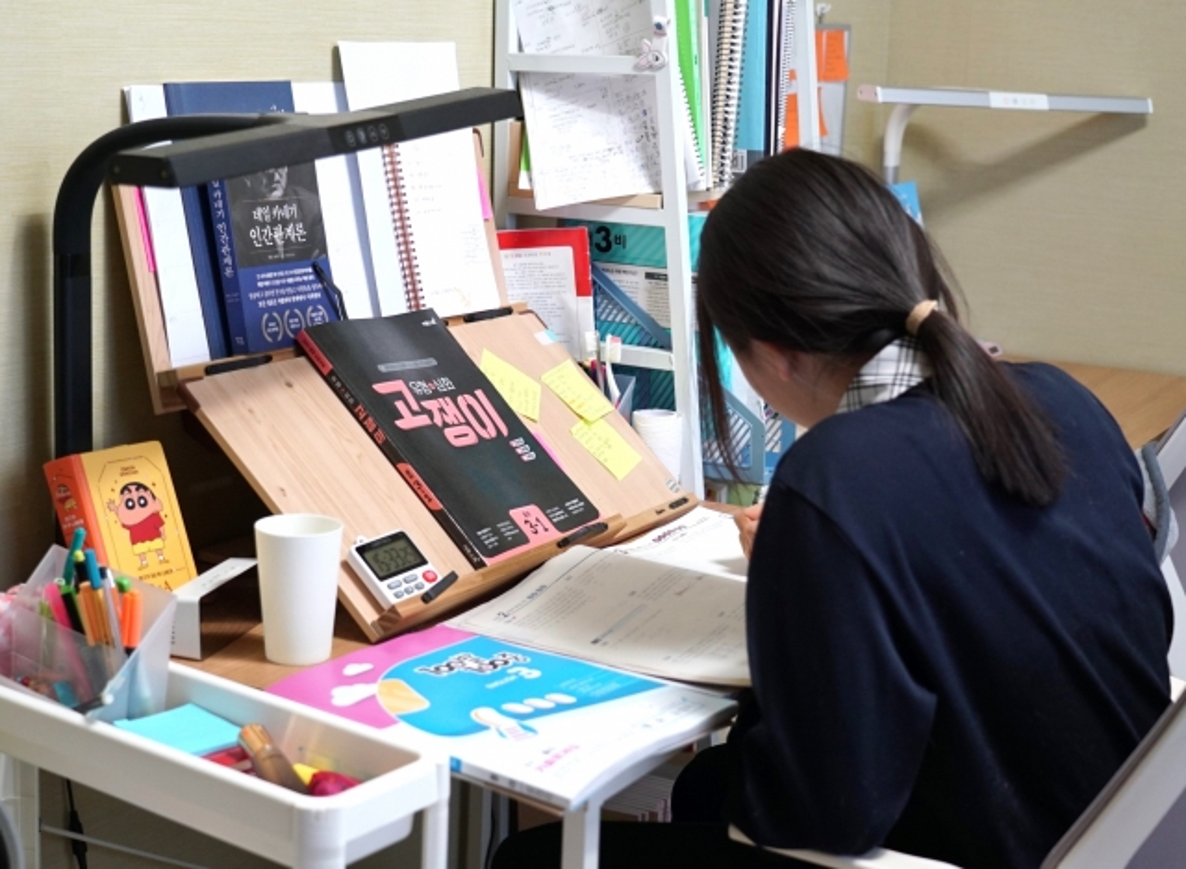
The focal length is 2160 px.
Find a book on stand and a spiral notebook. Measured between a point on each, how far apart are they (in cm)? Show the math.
Book on stand: pixel (449, 432), depth ≈ 169.6 cm
Spiral notebook: pixel (423, 189), depth ≈ 185.8 cm
Difference across the image ≈ 21.2 cm
Depth difference = 185.8 - 169.6 = 16.2 cm
Straight-line distance = √(difference across the image² + depth difference²) = √(21.2² + 16.2²) = 26.7 cm
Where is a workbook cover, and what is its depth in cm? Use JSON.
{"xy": [508, 710], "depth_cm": 141.0}
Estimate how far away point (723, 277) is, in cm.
145.6
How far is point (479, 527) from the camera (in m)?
1.64
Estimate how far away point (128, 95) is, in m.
1.62
